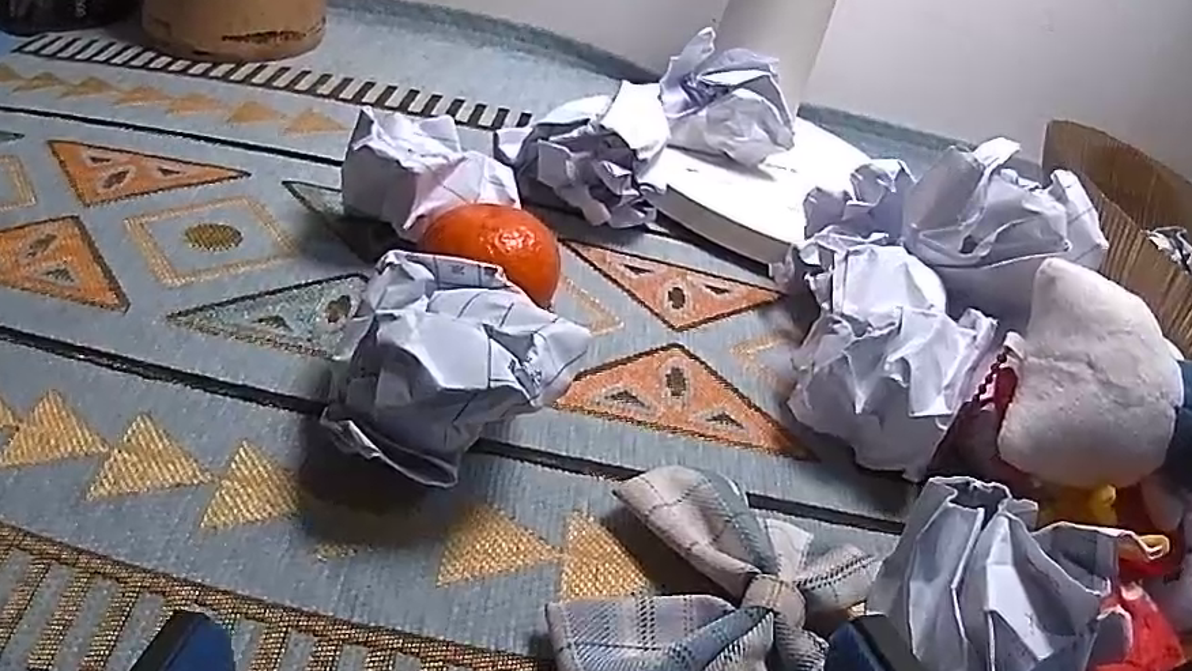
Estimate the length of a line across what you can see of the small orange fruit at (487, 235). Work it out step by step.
Real size: about 3.7 cm
Opposite edges: (440, 214), (560, 269)
Apparent size = sqrt((560 - 440)^2 + (269 - 214)^2) = 132 px
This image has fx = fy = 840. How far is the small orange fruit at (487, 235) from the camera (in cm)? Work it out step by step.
Distance from the camera = focal length * real size / apparent size = 840 * 3.7 / 132 = 23.5 cm
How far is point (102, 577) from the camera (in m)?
0.153
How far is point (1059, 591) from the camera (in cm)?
14.0
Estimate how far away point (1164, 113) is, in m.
0.393
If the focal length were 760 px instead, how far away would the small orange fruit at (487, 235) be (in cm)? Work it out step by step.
Distance from the camera = focal length * real size / apparent size = 760 * 3.7 / 132 = 21.3 cm
